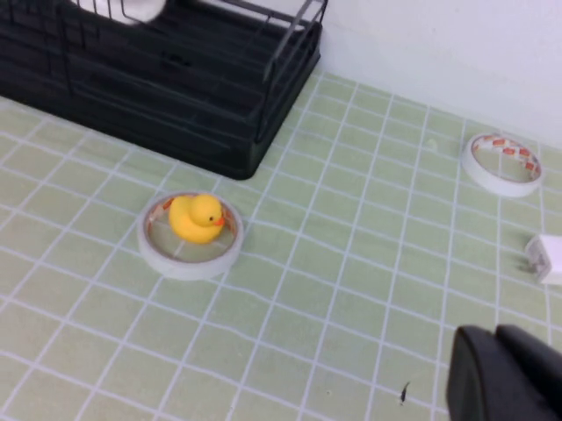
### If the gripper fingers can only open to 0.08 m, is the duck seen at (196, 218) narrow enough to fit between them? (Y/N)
Y

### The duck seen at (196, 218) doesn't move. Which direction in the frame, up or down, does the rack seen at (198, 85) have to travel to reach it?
down

